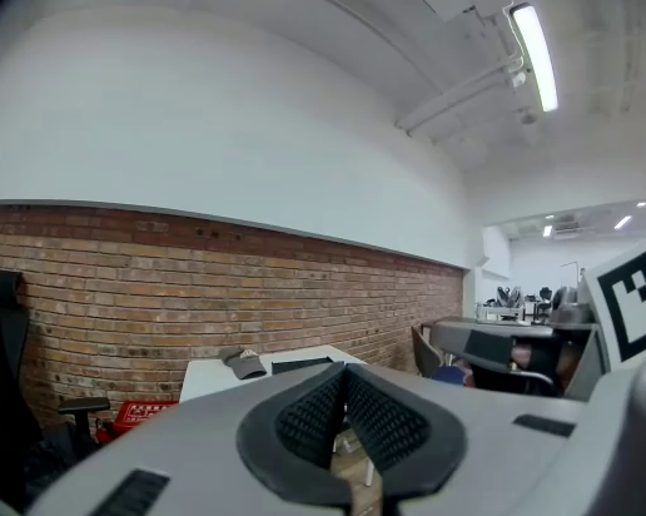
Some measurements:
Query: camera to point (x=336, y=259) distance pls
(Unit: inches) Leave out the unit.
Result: 49.8
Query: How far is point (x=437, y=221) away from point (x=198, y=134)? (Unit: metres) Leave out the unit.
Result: 2.170
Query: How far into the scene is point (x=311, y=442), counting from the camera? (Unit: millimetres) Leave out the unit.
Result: 64
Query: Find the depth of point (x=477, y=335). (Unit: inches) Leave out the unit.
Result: 4.0
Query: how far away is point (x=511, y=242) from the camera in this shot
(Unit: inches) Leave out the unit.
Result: 193.3
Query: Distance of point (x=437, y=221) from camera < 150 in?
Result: yes
